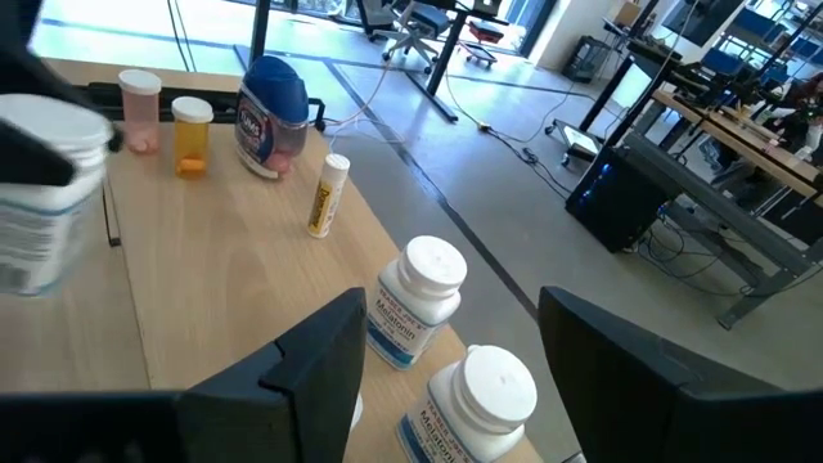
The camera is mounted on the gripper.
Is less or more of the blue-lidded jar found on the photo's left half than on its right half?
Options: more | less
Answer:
more
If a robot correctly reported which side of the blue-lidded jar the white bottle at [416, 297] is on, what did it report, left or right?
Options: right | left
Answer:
right
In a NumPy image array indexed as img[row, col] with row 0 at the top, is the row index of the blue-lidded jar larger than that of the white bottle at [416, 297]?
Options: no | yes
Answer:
no
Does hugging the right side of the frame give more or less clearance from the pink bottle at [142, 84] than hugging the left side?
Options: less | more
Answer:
more
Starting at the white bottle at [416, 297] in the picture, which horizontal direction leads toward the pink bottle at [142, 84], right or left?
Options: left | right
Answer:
left
